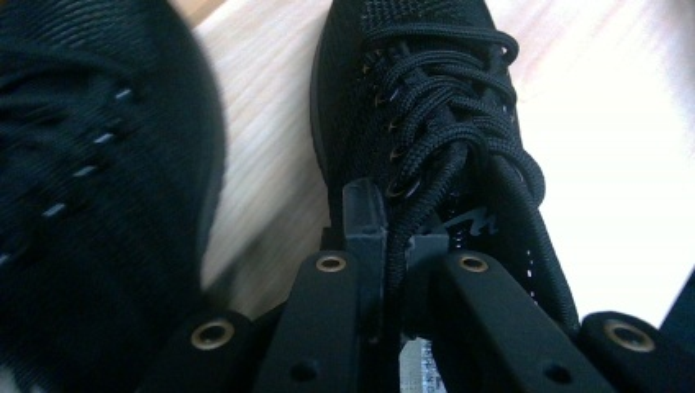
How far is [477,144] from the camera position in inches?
3.69

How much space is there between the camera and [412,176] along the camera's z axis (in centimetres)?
9.1

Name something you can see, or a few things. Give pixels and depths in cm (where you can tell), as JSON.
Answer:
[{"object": "bench", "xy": [264, 164], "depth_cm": 19.4}, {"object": "black shoe", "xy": [435, 107]}]

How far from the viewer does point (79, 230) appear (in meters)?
0.099

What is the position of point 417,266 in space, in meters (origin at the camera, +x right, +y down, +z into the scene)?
(0.016, 0.016, 0.084)

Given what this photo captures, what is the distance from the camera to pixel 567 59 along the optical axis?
218 mm

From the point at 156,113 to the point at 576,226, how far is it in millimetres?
211

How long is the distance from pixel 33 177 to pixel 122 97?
0.136ft

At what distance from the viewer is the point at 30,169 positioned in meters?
0.096

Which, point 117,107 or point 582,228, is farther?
point 582,228

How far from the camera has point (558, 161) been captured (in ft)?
0.661

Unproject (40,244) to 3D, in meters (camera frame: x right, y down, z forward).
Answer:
(-0.078, 0.012, 0.090)

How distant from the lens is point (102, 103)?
118 mm

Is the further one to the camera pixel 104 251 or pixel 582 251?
pixel 582 251

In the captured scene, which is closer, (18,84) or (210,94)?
(18,84)

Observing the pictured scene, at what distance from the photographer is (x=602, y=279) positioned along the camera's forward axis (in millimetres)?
186

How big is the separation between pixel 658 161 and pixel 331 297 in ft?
0.762

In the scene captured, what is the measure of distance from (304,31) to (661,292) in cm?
24.6
